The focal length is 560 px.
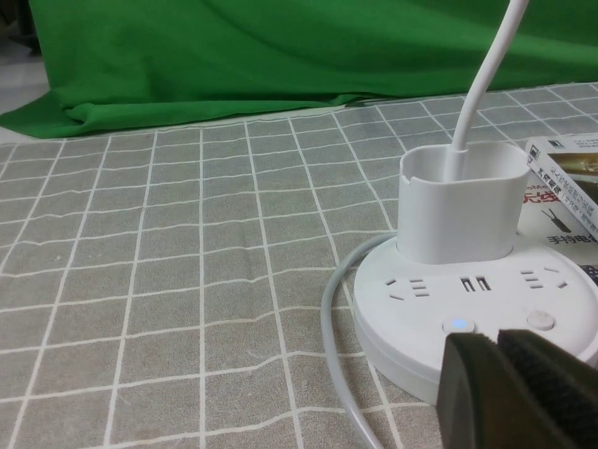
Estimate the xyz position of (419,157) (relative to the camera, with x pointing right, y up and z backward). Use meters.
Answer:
(0.072, 0.040, -0.342)

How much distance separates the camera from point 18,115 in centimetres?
68.1

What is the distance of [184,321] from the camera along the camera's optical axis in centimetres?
35.8

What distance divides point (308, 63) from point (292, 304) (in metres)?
0.37

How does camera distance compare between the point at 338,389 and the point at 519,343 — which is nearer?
the point at 519,343

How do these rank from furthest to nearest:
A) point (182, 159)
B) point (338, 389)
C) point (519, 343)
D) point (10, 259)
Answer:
point (182, 159) → point (10, 259) → point (338, 389) → point (519, 343)

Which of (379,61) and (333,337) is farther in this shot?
(379,61)

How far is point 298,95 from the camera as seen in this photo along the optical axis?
0.66 meters

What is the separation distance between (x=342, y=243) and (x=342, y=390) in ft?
0.47

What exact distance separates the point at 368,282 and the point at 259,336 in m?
0.07

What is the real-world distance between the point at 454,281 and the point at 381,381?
0.232ft

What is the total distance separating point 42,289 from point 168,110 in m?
0.29

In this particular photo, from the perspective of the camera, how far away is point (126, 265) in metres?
0.41

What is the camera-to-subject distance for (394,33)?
0.63m

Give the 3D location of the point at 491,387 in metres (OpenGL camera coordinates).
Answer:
(0.032, -0.027, -0.095)

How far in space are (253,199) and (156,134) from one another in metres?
0.19

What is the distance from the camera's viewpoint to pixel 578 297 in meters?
0.31

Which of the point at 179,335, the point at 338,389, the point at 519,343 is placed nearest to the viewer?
the point at 519,343

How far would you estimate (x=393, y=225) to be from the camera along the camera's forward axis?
436 millimetres

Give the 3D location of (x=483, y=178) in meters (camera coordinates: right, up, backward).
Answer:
(0.111, 0.028, -0.345)

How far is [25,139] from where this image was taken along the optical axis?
0.62 meters

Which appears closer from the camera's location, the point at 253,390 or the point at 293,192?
the point at 253,390

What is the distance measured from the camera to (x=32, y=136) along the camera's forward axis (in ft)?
2.05
